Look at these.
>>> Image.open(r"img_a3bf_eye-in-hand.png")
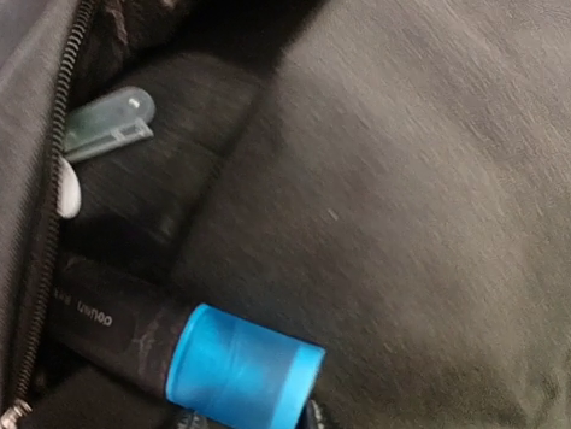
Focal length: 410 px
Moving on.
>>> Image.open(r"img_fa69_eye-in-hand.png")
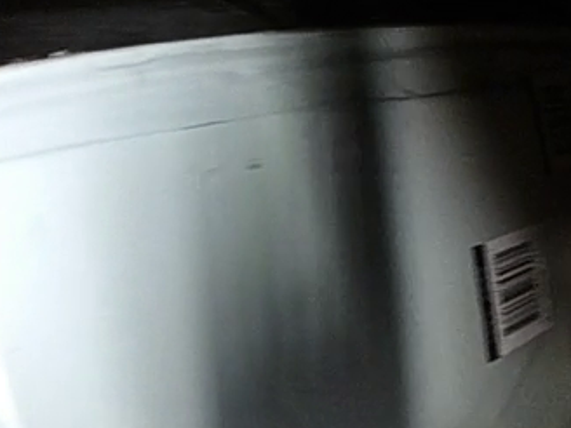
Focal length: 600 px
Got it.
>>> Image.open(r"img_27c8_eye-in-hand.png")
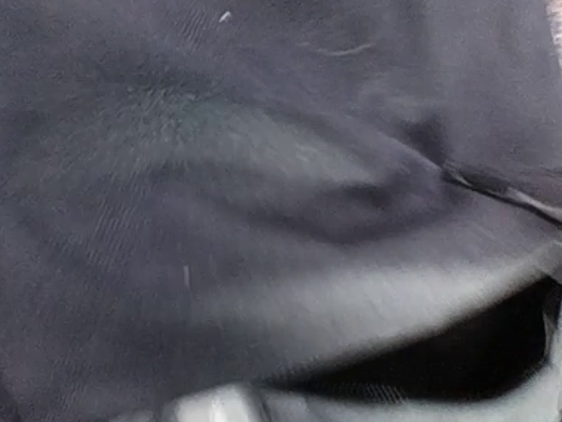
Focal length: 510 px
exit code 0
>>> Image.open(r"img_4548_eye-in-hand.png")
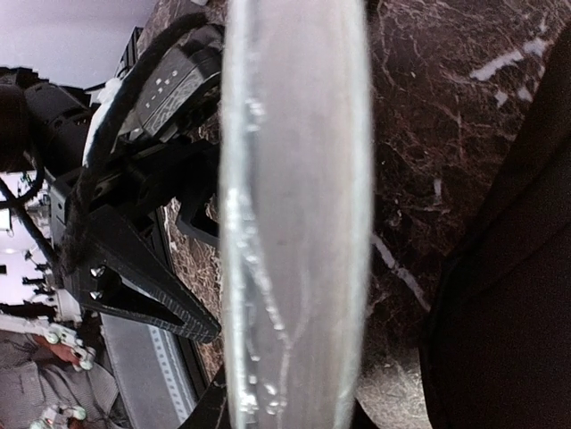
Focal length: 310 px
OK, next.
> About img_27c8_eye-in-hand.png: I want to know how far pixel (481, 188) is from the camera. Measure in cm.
12.6 cm
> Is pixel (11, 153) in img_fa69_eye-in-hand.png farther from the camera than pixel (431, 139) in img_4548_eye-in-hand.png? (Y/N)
N
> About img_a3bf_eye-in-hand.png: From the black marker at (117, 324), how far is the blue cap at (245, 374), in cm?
3.3 cm
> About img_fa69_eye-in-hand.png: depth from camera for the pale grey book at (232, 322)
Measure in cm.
11.3 cm
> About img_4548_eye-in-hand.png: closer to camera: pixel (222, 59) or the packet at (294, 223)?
the packet at (294, 223)
